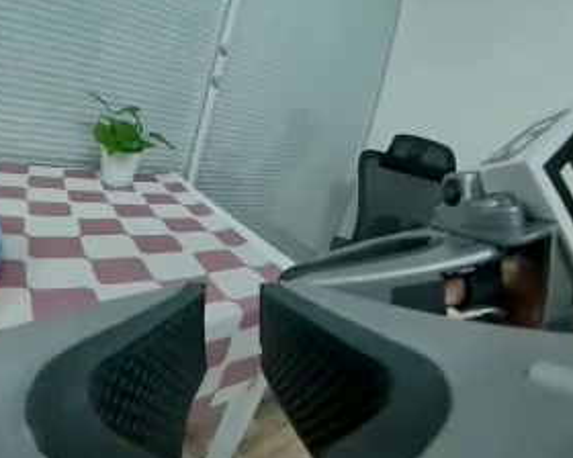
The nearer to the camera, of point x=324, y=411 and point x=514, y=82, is point x=324, y=411.
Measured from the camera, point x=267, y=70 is 102 cm away.
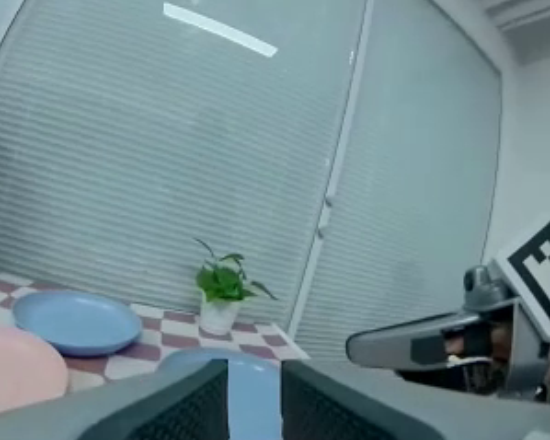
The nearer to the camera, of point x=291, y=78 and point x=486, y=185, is point x=291, y=78.
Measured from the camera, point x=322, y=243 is 91 cm away.
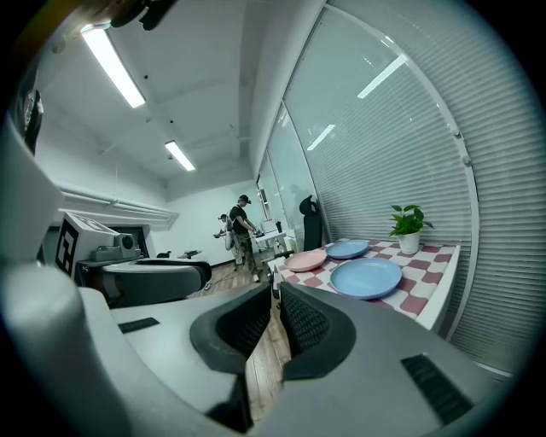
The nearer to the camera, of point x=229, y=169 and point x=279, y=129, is point x=279, y=129.
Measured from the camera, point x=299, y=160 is 134 cm away.
